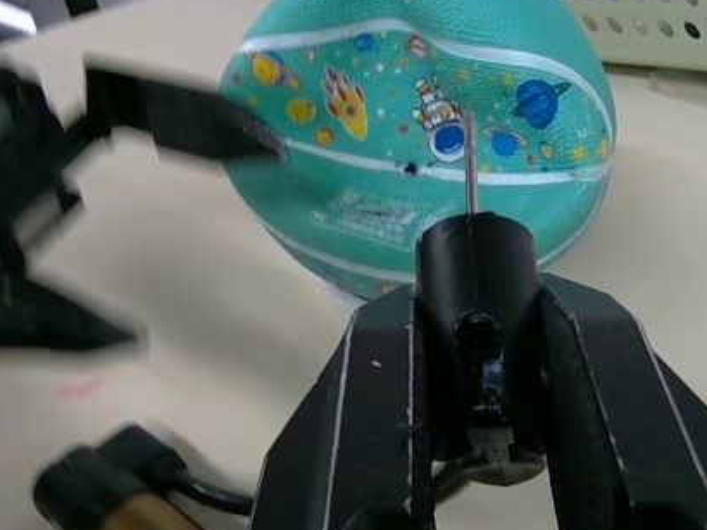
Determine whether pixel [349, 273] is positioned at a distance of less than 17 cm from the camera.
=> No
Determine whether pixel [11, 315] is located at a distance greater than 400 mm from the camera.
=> No
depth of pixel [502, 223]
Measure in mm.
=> 91 mm
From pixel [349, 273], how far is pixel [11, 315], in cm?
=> 13.3 cm
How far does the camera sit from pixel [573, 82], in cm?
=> 24.2 cm
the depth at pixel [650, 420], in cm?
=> 6.3 cm
